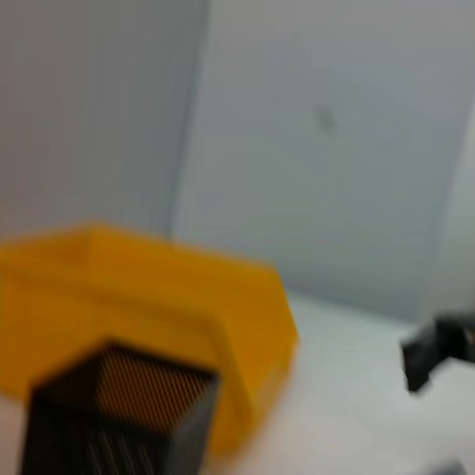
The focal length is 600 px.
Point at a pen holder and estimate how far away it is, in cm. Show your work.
Location: (120, 417)
Opposite edges: (29, 409), (213, 409)
Size in pixels = 213 - 29 = 184 px
True size ≈ 9.0 cm
Depth = focal length * true size / size in pixels = 600 * 9.0 / 184 = 29.3 cm
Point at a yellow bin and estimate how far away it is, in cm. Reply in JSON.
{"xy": [140, 308], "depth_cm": 40.5}
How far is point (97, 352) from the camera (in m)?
0.329
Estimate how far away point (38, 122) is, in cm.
58.1
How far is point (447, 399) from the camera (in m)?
0.609
